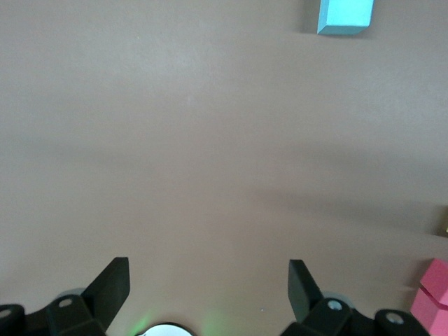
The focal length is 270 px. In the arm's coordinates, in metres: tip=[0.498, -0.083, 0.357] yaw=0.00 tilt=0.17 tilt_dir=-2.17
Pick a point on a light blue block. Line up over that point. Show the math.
Light blue block: pixel (341, 17)
Where the gripper would land: (238, 160)
Error right in the image ≈ 0.154 m
Error up in the image ≈ 0.222 m
Image right, in the arm's axes = (cos(yaw), sin(yaw)) = (cos(0.00), sin(0.00)) = (1.000, 0.000)
Image up, in the arm's axes = (-sin(yaw), cos(yaw)) = (0.000, 1.000)
Move = error right × image right + error up × image up = 0.154 × (1.000, 0.000) + 0.222 × (0.000, 1.000) = (0.154, 0.222) m
New position = tip + move = (0.498, -0.083) + (0.154, 0.222) = (0.652, 0.139) m
Distance to move = √(0.154² + 0.222²) = 0.270 m
Already lined up (within 0.02 m)? 0.270 ≥ 0.02, so no
